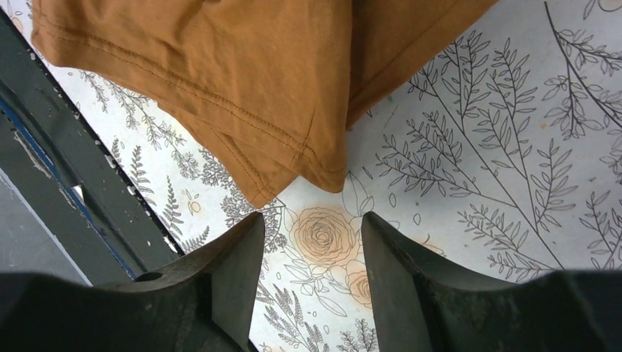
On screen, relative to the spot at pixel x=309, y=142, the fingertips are lower.
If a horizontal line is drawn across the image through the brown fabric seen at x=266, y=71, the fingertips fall below it.
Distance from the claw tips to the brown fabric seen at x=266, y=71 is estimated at 75 mm.
